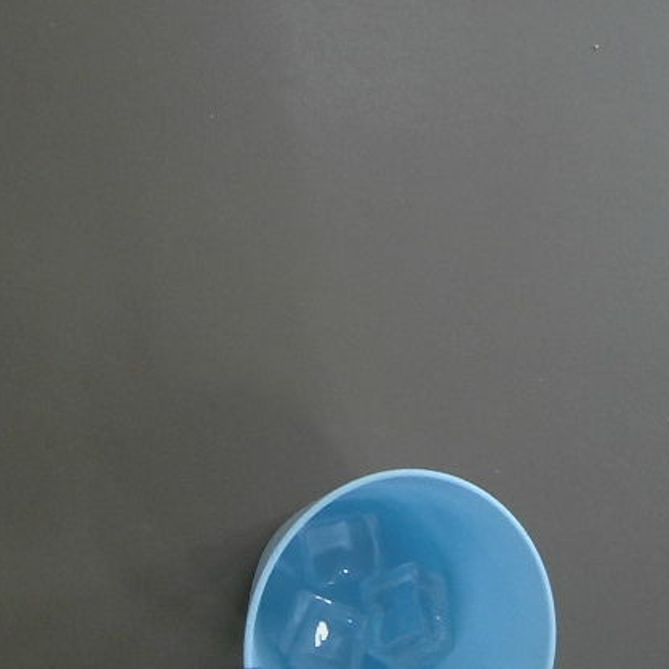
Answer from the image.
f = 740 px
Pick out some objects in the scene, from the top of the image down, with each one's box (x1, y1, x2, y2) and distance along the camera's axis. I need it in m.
1. blue plastic cup: [243, 469, 555, 669]; 0.205 m
2. clear ice cube: [301, 514, 381, 592]; 0.247 m
3. clear ice cube: [362, 562, 453, 669]; 0.243 m
4. clear ice cube: [280, 591, 365, 669]; 0.240 m

